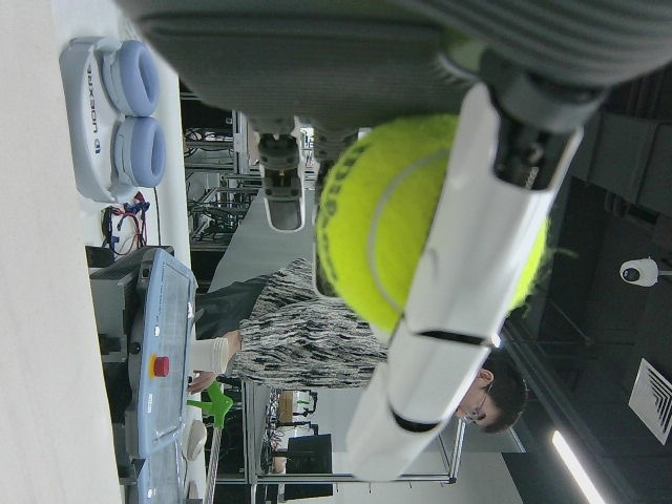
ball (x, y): (421, 225)
